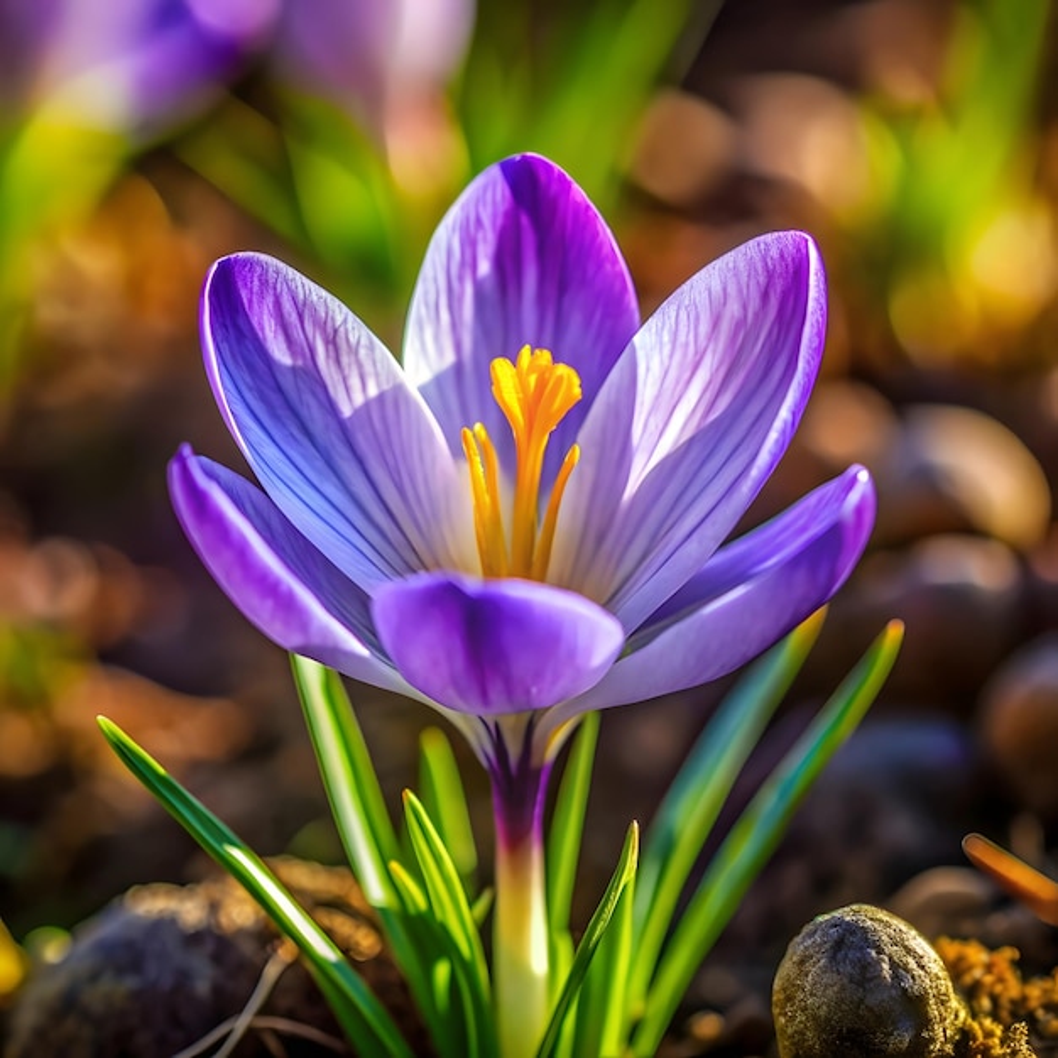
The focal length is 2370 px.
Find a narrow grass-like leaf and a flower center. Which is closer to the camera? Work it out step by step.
Narrow grass-like leaf: at (707, 796), depth ≈ 22.9 cm
Flower center: at (531, 431), depth ≈ 20.1 cm
Comparison: 20.1 < 22.9
Answer: flower center
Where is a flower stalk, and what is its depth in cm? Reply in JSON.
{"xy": [521, 905], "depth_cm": 20.3}
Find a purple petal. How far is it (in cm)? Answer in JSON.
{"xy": [692, 425], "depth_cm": 20.3}
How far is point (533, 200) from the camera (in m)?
0.21
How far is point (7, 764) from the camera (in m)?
0.32
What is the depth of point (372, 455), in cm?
20.6
